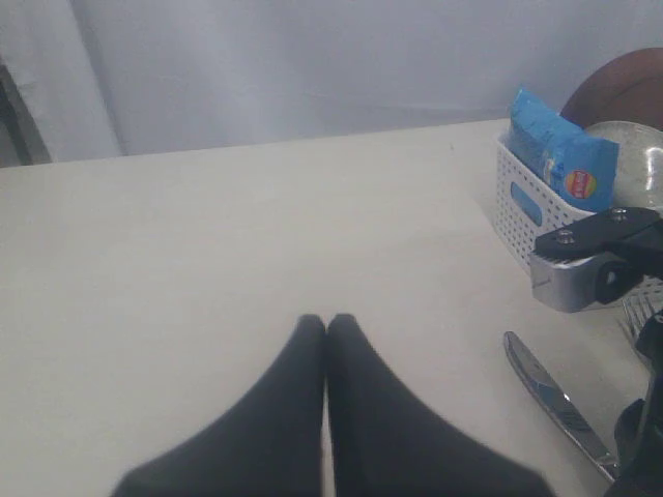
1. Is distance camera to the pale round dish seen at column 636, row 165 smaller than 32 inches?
yes
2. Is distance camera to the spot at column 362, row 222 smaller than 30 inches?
yes
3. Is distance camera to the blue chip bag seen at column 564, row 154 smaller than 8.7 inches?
no
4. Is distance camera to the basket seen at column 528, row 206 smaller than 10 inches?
no
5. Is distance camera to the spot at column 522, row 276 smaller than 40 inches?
yes
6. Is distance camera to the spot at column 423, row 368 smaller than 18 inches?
yes
